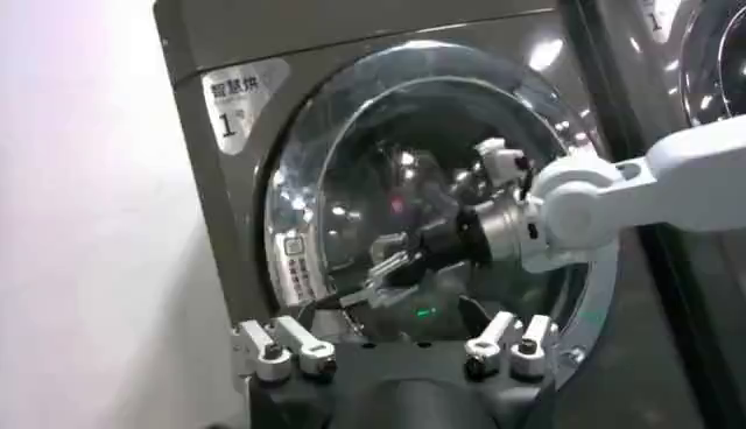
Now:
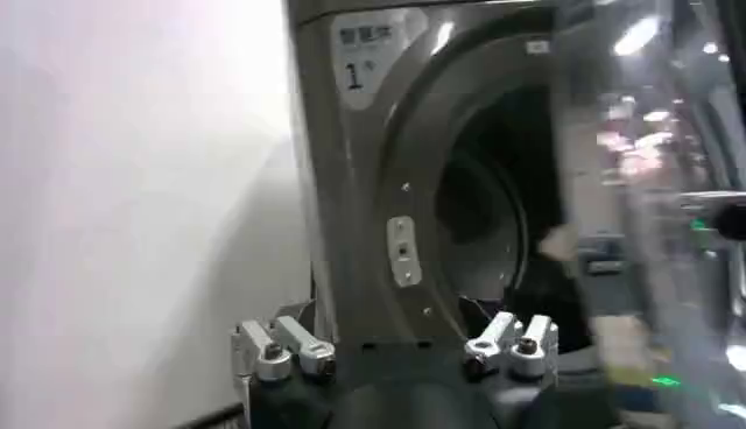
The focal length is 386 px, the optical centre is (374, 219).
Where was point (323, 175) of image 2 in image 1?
[211, 215]
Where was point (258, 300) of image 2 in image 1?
[218, 329]
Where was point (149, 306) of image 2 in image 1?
[110, 348]
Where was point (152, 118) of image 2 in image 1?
[96, 165]
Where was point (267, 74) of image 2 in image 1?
hidden
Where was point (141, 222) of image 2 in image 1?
[94, 267]
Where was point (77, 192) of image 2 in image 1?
[26, 246]
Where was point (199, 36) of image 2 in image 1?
[136, 82]
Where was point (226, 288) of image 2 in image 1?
[186, 321]
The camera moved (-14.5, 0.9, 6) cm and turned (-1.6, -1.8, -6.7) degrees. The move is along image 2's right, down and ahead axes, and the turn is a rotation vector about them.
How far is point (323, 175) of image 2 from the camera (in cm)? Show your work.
Match in image 1: (211, 215)
Lens distortion: small
Corrected for the turn = (211, 215) rotated by (1.6, 1.8, 6.7) degrees = (227, 186)
Parallax in x = 227 - 323 = -96 px
Pixels from centre = 227 - 374 = -147 px
Depth = (focal length × move right - pixels from centre × move ahead) / parallax = (386 × (-14.5) - (-147) × 6) / (-96) = (-5597 - (-882)) / (-96) = -4715 / (-96) = 49.1 cm
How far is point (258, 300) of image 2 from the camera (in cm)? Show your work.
Match in image 1: (218, 329)
Lens distortion: small
Corrected for the turn = (218, 329) rotated by (1.6, 1.8, 6.7) degrees = (222, 298)
Parallax in x = 222 - 258 = -36 px
Pixels from centre = 222 - 374 = -152 px
Depth = (focal length × move right - pixels from centre × move ahead) / parallax = (386 × (-14.5) - (-152) × 6) / (-36) = (-5597 - (-912)) / (-36) = -4685 / (-36) = 130.1 cm
